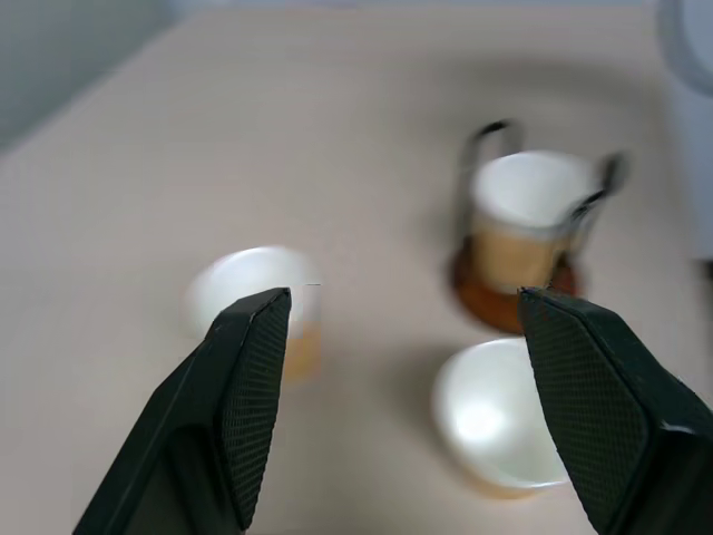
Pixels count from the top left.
How far into the scene is the spot at (160,389), counting from the camera?
Answer:
approx. 67 millimeters
What distance separates the spot at (501,163) from the camera?
Answer:
approx. 291 millimeters
Report the point-to-point distance between the spot at (606,370) and the spot at (647,508).
Answer:
approx. 20 millimeters
Okay, the spot at (647,508) versus the spot at (494,351): which one's closer to the camera?
Answer:
the spot at (647,508)
What distance separates the spot at (494,351) from the spot at (501,163)?
Answer:
approx. 131 millimeters
Please tell me the depth of the spot at (579,486) as seen from the camera.
Answer:
approx. 77 millimeters
